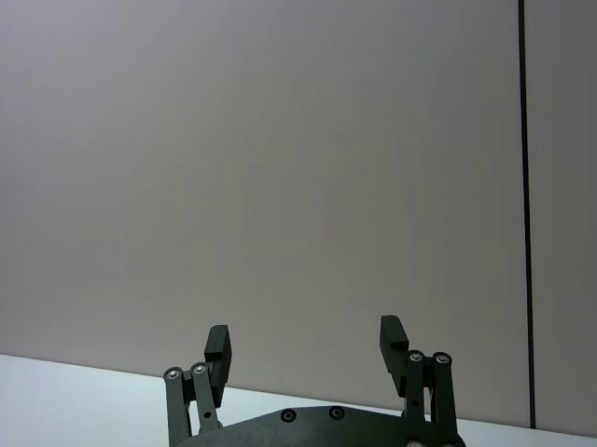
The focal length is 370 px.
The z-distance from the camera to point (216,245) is 46.5 cm.
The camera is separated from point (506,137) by 31.6 cm.
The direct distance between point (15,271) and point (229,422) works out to 48.5 cm.
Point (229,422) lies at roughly 45.1 cm from the camera.
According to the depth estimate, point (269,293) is 45.3 cm from the camera.
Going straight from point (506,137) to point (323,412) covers 30.5 cm.
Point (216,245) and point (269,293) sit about 9.0 cm from each other.
